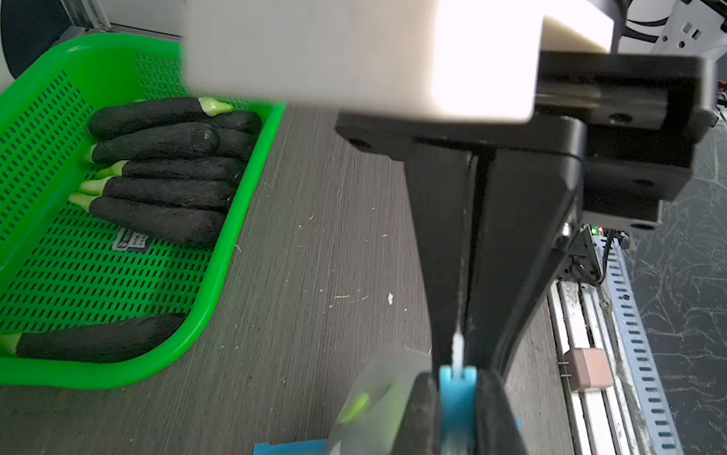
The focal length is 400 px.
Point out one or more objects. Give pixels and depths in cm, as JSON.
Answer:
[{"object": "blue slider", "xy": [453, 393], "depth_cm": 9.1}]

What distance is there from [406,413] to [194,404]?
0.411m

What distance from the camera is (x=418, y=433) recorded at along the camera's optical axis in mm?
78

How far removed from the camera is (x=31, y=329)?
0.469 m

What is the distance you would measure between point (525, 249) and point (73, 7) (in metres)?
0.846

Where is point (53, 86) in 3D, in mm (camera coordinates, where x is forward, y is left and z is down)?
(514, 335, -153)

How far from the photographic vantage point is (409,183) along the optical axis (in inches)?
4.35

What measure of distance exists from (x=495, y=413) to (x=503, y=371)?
32 mm

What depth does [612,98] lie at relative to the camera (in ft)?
0.274

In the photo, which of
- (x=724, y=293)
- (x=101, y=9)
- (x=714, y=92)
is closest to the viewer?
(x=714, y=92)

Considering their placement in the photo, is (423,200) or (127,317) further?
(127,317)

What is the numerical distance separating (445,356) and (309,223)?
0.448m

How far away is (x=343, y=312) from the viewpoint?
490mm

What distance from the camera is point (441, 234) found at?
0.105m

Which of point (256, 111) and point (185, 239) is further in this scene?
point (256, 111)

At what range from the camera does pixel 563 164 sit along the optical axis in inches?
3.25

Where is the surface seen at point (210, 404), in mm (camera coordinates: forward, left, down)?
(445, 136, 152)

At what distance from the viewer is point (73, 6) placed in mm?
702
